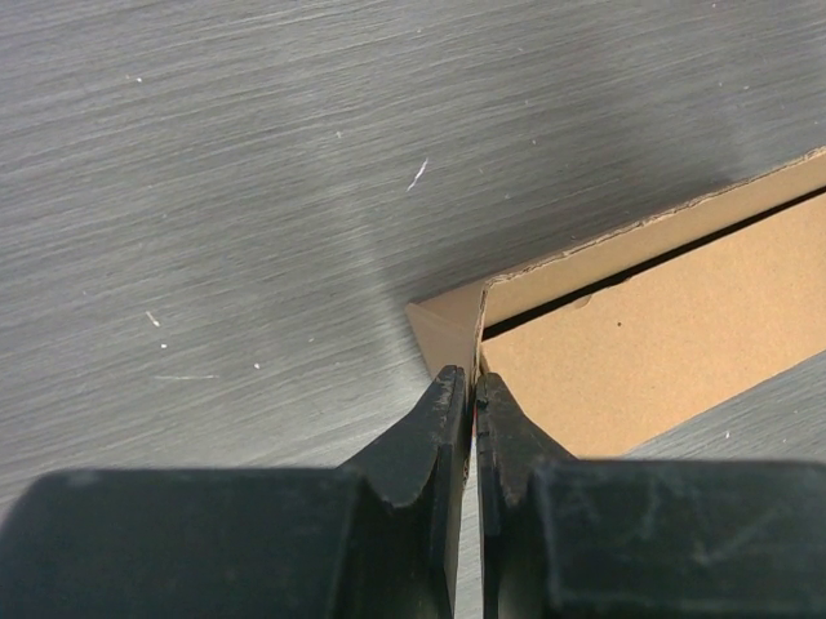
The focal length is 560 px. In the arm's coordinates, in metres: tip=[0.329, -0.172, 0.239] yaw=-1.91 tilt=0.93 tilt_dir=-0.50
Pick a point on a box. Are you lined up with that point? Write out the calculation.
Box: at (627, 329)
Going straight down, the gripper lands at: (404, 354)
Error right in the image ≈ 0.062 m
Error up in the image ≈ 0.013 m
Image right, in the arm's axes = (cos(yaw), sin(yaw)) = (cos(-1.91), sin(-1.91)) = (-0.333, -0.943)
Image up, in the arm's axes = (-sin(yaw), cos(yaw)) = (0.943, -0.333)
Move = error right × image right + error up × image up = 0.062 × (-0.333, -0.943) + 0.013 × (0.943, -0.333) = (-0.008, -0.063) m
Target = tip + move = (0.329, -0.172) + (-0.008, -0.063) = (0.321, -0.235) m
Distance to move = √((-0.008)² + (-0.063)²) = 0.064 m
Lined up (within 0.02 m)? 0.064 ≥ 0.02, so no
